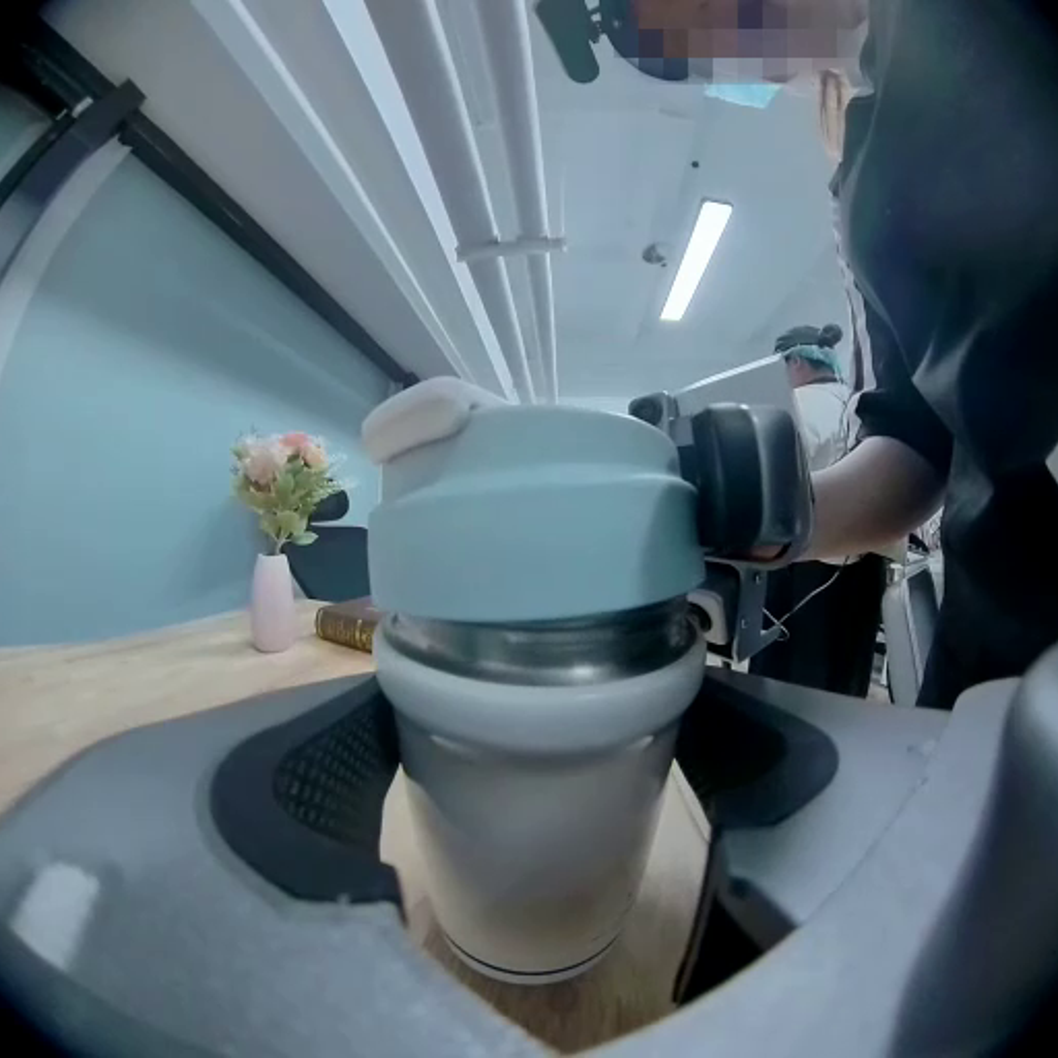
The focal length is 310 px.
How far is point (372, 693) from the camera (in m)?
0.09
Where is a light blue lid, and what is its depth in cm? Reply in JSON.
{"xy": [538, 513], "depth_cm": 5.0}
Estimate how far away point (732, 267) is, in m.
2.06
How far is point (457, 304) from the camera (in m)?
1.32
